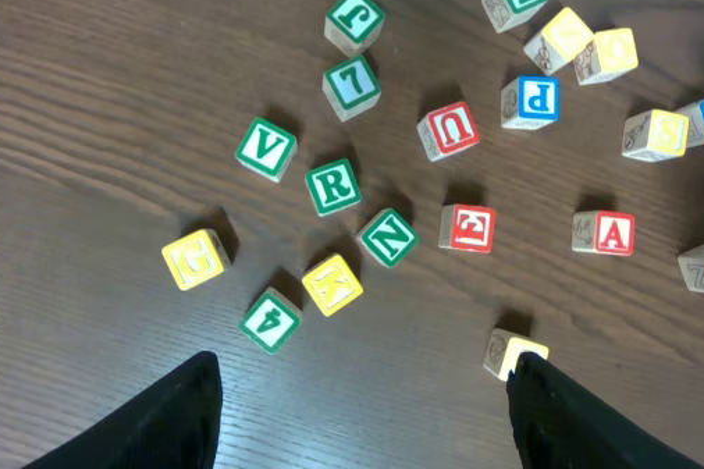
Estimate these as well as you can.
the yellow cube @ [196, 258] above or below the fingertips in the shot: above
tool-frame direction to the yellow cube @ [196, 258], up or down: down
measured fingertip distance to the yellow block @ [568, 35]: 31.4 centimeters
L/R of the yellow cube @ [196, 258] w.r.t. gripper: left
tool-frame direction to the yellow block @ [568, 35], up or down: up
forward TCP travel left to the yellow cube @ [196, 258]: 17.4 centimeters
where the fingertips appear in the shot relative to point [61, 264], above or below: below
